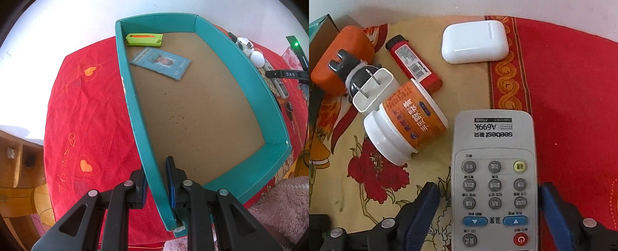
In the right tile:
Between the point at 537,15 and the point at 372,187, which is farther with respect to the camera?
the point at 537,15

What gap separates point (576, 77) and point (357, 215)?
217mm

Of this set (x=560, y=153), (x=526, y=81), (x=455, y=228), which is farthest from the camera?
(x=526, y=81)

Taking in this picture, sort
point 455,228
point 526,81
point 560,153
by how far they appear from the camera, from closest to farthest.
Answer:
point 455,228
point 560,153
point 526,81

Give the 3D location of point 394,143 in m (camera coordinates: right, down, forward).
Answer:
(-0.039, 0.010, 0.102)

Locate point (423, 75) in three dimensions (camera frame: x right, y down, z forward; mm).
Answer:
(-32, -40, 147)

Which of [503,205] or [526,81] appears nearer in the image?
[503,205]

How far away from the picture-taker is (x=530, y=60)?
0.494ft

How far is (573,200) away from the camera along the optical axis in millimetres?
109

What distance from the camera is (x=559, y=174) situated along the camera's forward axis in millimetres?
117

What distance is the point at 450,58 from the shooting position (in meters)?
0.149

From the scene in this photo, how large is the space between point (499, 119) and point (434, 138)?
1.69 inches

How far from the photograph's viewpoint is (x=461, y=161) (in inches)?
4.49

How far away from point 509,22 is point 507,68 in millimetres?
60

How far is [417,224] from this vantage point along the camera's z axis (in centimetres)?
7.9

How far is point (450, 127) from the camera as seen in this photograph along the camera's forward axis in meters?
0.139

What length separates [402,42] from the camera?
0.165m

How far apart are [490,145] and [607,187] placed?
0.096m

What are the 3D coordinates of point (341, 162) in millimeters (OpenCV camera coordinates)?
(-110, 30, 142)

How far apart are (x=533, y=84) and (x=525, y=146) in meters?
0.058

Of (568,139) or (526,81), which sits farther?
(526,81)

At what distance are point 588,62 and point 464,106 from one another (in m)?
0.124

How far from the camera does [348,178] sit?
0.448 ft
